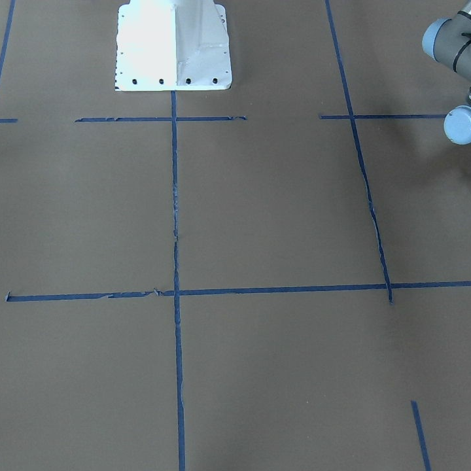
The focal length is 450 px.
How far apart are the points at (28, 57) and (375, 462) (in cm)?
108.9
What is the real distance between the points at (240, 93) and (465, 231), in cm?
55.9
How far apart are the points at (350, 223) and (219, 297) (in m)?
0.31
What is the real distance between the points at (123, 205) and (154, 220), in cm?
7.1
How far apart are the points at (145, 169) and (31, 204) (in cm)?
23.5
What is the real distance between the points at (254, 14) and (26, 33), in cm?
55.7
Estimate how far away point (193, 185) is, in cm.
93.0
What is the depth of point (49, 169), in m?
0.93
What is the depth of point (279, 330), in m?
0.81
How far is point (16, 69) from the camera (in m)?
1.03
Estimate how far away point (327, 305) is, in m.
0.84
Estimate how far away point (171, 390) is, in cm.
76.6
